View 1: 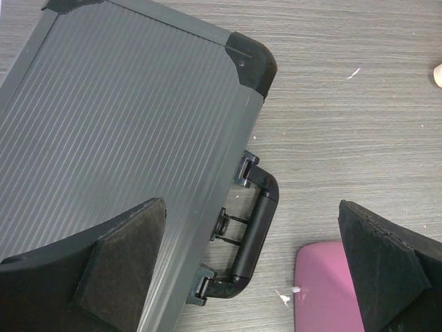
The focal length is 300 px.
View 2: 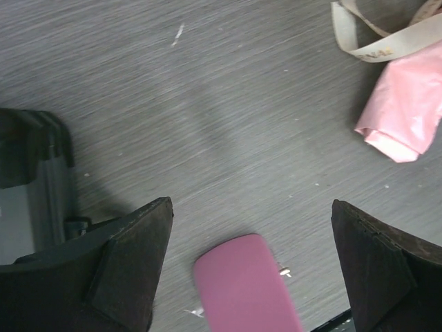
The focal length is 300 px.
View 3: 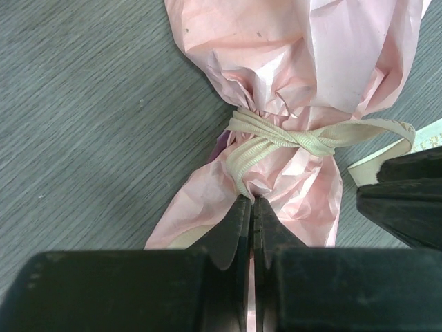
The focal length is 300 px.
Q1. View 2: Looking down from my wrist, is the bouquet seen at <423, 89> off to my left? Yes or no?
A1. No

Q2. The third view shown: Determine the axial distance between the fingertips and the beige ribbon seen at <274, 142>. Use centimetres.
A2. 1.4 centimeters or so.

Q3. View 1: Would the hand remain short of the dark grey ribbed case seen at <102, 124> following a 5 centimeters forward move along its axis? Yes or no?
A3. Yes

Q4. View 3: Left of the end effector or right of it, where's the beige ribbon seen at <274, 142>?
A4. I'm going with right.

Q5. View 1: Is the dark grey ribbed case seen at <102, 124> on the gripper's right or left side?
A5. Left, as far as I can tell.

